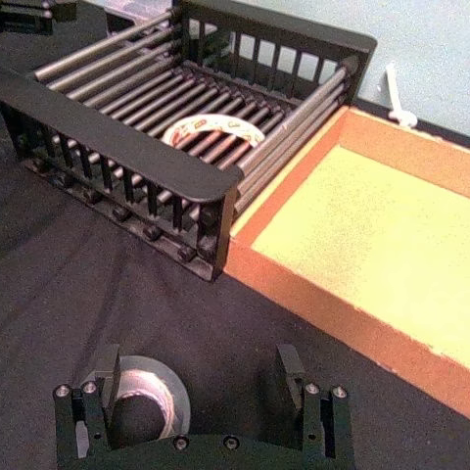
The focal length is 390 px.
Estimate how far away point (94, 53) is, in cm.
34.3
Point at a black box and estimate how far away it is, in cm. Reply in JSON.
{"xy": [115, 132], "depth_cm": 23.5}
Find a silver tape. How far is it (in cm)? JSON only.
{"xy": [151, 395], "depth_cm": 20.5}
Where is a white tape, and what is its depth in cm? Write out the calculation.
Position in the image: (211, 128)
Opposite edges: (164, 131), (260, 130)
Size in the image = √((260 − 164)² + (131 − 130)²) = 96 px
Physical size ≈ 8.6 cm
Depth = focal length × physical size / size in the image = 390 × 8.6 / 96 = 34.9 cm
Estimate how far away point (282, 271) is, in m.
0.233
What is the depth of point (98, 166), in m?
0.332
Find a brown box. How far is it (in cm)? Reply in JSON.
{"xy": [378, 324], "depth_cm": 20.8}
